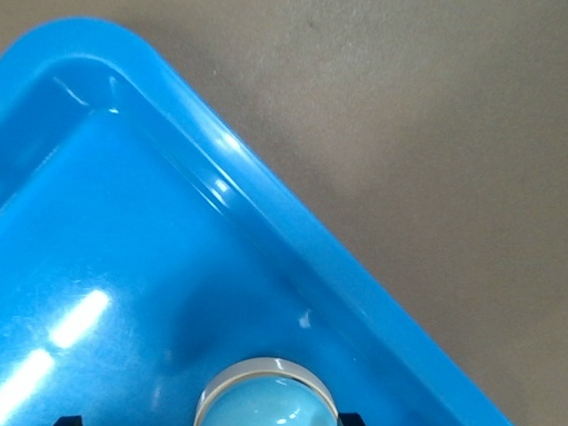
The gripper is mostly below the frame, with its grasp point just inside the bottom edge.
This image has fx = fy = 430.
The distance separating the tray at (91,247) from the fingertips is 8.7 cm.
